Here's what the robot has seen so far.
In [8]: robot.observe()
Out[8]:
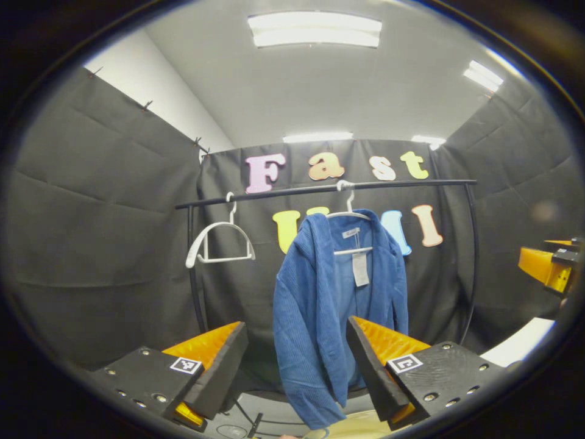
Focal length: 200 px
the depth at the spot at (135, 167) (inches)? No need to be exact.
29
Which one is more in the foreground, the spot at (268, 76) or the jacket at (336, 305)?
jacket at (336, 305)
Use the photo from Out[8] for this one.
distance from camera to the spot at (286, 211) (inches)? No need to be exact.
45
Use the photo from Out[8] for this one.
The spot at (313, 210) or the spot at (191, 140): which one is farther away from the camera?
spot at (191, 140)
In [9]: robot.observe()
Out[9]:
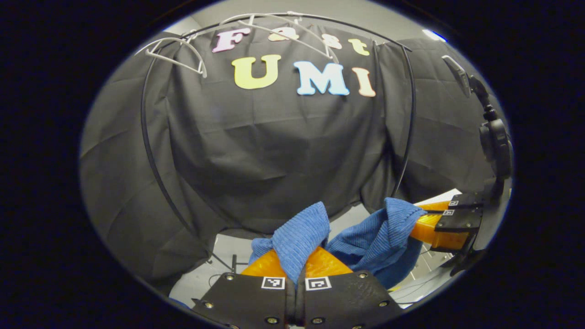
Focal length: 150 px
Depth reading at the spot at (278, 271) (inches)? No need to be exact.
3
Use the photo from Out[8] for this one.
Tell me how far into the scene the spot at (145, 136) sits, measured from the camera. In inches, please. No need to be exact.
32
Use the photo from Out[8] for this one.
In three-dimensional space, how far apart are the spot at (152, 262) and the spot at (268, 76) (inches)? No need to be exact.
94
